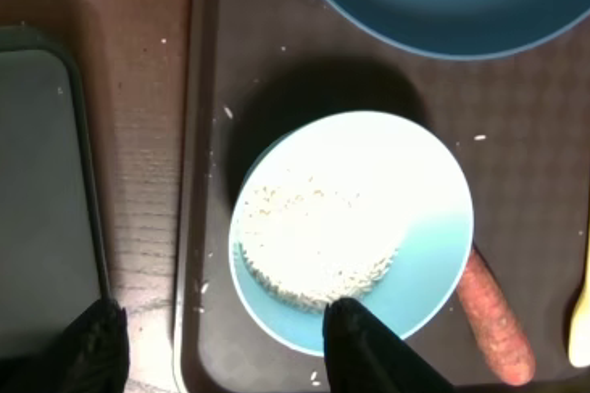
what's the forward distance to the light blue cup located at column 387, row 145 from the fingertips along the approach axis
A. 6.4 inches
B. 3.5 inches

A

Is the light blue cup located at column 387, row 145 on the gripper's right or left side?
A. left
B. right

B

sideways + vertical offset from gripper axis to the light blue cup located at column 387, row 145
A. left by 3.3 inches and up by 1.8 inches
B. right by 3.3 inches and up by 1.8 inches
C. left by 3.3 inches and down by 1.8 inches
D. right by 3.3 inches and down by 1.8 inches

D

